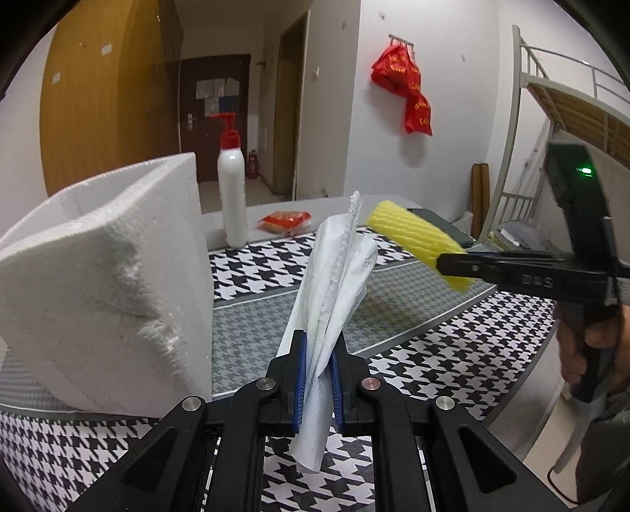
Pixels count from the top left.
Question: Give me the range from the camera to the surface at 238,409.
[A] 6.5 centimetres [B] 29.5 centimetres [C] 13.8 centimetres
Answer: A

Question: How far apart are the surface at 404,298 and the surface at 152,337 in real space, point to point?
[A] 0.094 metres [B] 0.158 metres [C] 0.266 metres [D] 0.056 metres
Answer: C

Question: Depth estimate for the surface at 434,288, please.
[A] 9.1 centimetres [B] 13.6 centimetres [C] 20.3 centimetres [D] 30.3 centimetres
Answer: D

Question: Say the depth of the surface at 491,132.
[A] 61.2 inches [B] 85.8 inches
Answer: A

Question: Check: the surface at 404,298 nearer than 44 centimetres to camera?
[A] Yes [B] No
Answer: A

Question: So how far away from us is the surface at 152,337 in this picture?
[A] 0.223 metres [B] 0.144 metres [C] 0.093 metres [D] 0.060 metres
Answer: C

